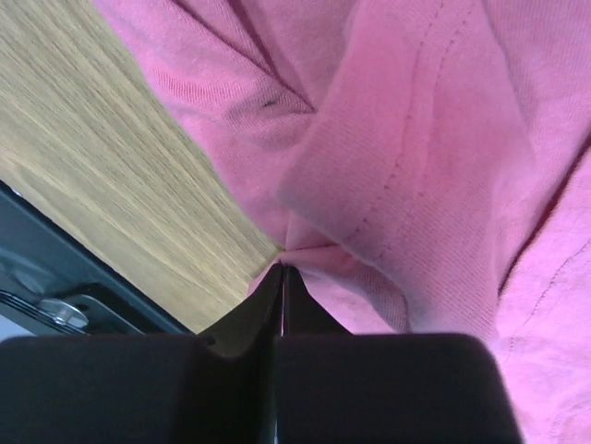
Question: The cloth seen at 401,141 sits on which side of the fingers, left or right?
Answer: right

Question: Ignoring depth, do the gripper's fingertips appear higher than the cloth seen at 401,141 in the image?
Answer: no

